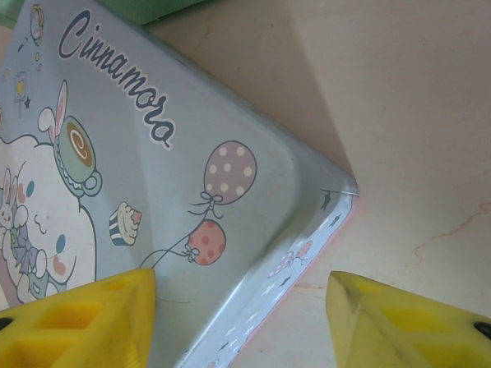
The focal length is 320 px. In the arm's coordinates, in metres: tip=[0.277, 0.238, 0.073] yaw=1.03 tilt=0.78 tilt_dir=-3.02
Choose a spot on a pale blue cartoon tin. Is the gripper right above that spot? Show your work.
Pale blue cartoon tin: at (142, 139)
Spot straight below the gripper: (243, 286)
Offset right in the picture ≈ -0.028 m
Offset up in the picture ≈ 0.044 m
Picture right, in the arm's axes = (cos(yaw), sin(yaw)) = (cos(1.03), sin(1.03)) = (0.515, 0.857)
Picture up, in the arm's axes = (-sin(yaw), cos(yaw)) = (-0.857, 0.515)
Move = offset right × picture right + offset up × picture up = -0.028 × (0.515, 0.857) + 0.044 × (-0.857, 0.515) = (-0.052, -0.001) m
Target = tip + move = (0.277, 0.238) + (-0.052, -0.001) = (0.225, 0.237) m
Distance to move = √((-0.052)² + (-0.001)²) = 0.052 m
Lined up (within 0.02 m)? 0.052 ≥ 0.02, so no
